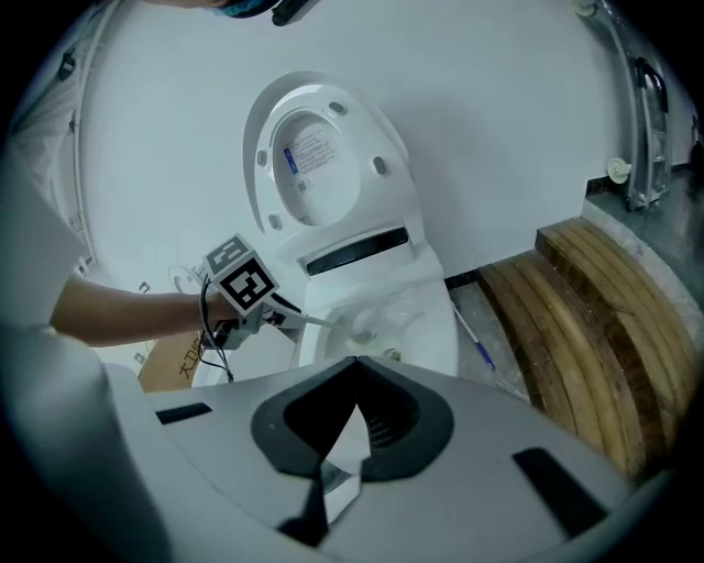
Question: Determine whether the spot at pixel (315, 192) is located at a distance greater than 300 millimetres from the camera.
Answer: yes

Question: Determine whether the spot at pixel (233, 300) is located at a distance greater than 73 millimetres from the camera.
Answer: yes

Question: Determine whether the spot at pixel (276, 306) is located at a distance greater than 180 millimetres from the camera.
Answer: yes

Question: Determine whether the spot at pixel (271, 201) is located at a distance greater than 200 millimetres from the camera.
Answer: yes

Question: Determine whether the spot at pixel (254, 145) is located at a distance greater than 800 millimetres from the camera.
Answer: no

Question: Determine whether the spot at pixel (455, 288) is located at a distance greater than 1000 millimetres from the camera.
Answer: no

